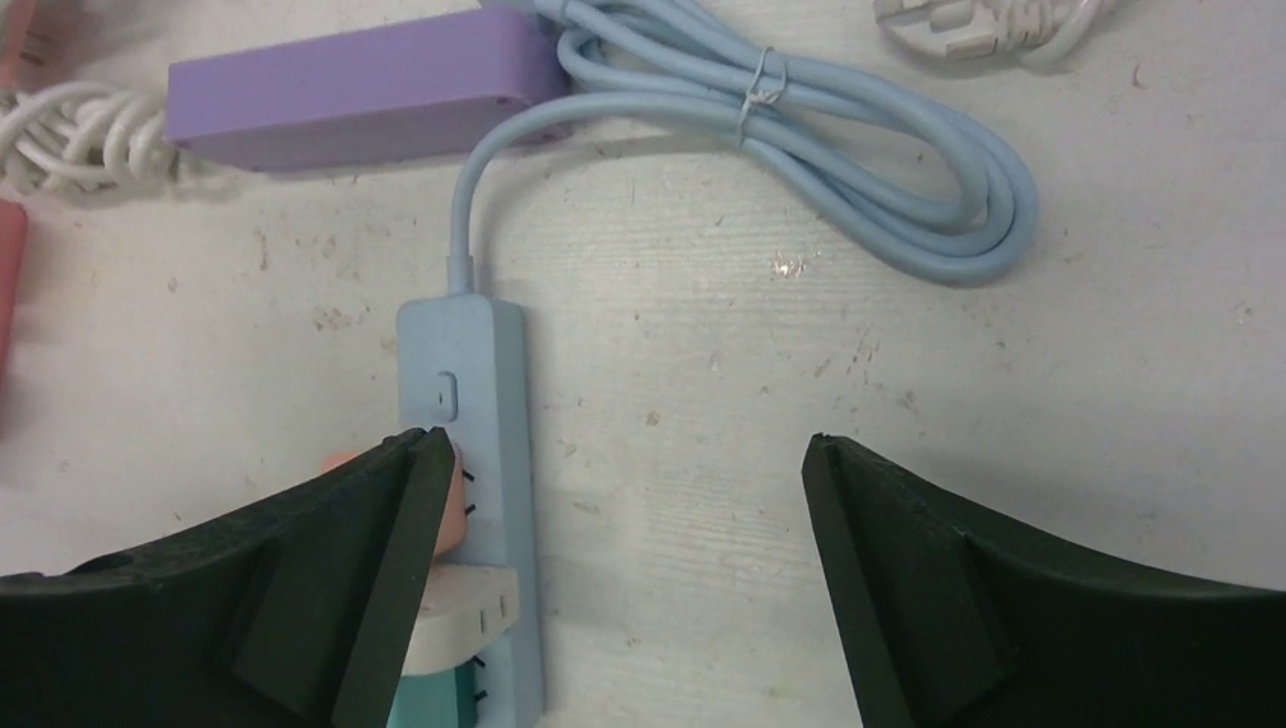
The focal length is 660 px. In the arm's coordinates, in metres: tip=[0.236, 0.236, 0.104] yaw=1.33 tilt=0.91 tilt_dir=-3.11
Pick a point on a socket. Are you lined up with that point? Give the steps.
Socket: pixel (461, 340)
Spot straight below the gripper: (715, 409)
Gap right in the picture ≈ -0.091 m
Gap up in the picture ≈ 0.026 m
Picture right, in the arm's axes = (cos(yaw), sin(yaw)) = (cos(1.33), sin(1.33)) = (0.238, 0.971)
Picture up, in the arm's axes = (-sin(yaw), cos(yaw)) = (-0.971, 0.238)
Move = gap right × picture right + gap up × picture up = -0.091 × (0.238, 0.971) + 0.026 × (-0.971, 0.238) = (-0.047, -0.082) m
New position = tip + move = (0.236, 0.236) + (-0.047, -0.082) = (0.189, 0.154) m
Length of the move = √((-0.047)² + (-0.082)²) = 0.095 m
Lined up (within 0.02 m)? 0.095 ≥ 0.02, so no
